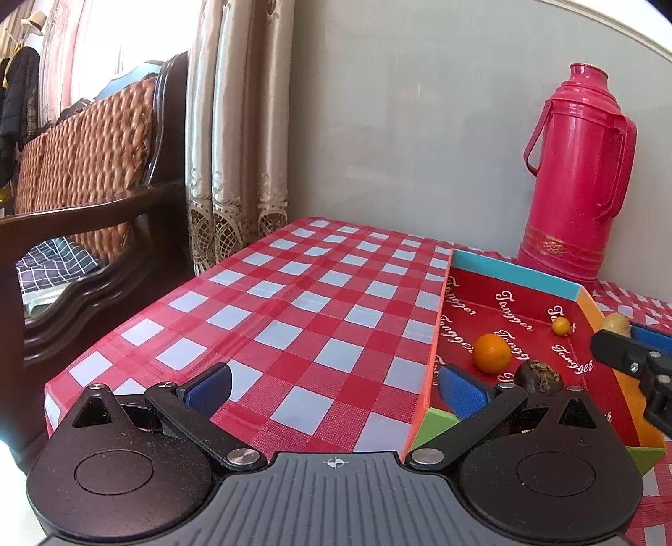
Query: So how far is point column 395, row 358 from point column 457, row 309 (cm)?
Result: 11.5
Query: between point column 170, row 80 and point column 510, row 69 which is further from camera
Result: point column 170, row 80
Query: How far is point column 220, row 226 from me, looking through this camera (cm)?
Result: 55.1
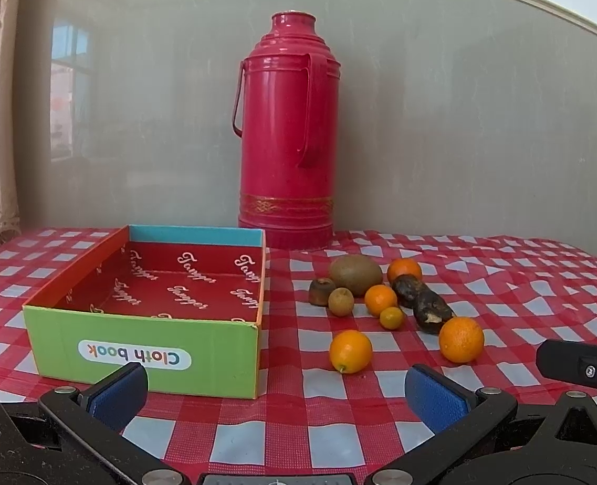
Query: So how far is point column 324, row 349 from point column 540, row 105 (cm)?
Result: 73.4
Query: between point column 163, row 265 and point column 387, row 22 which is further from camera
Result: point column 387, row 22
Query: How far is point column 322, row 284 from me, looking through this camera (cm)?
Result: 39.1
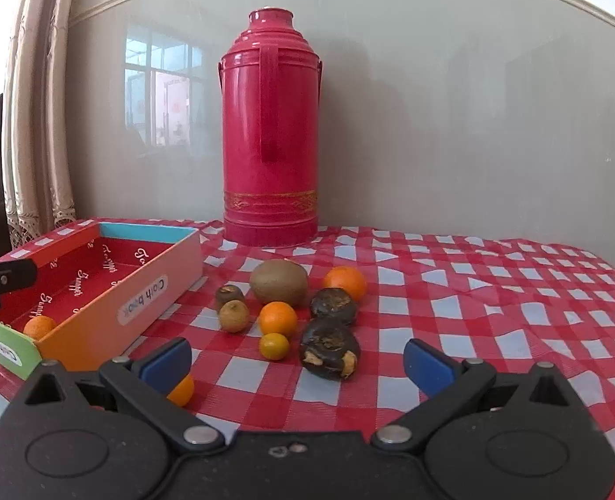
Query: So how far is point column 160, row 319 from point column 95, row 24 (cm)?
Result: 77.3
Query: between point column 24, row 215 and point column 160, row 319 which is further from camera
Result: point column 24, row 215
Query: How far is point column 212, row 106 from me, looking through this camera (cm)?
Result: 56.1
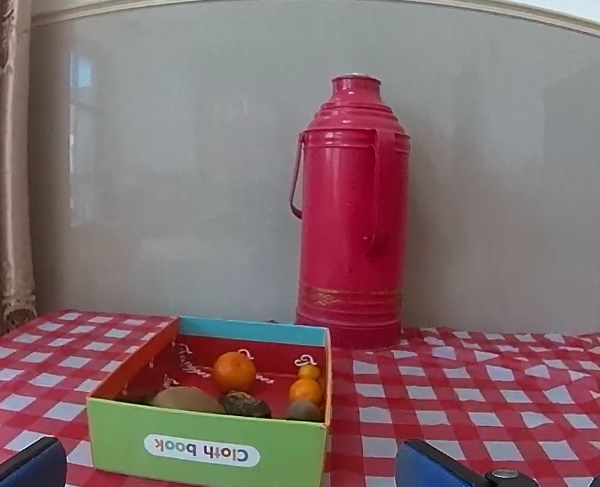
Query: So how far is point column 362, row 453 from point column 44, row 174 (cm)?
Result: 71.7
Query: between point column 379, row 437 and point column 172, row 241 which is further from camera
Result: point column 172, row 241
Query: How far is point column 454, row 141 from me, looking through this camera (cm)?
Result: 76.2
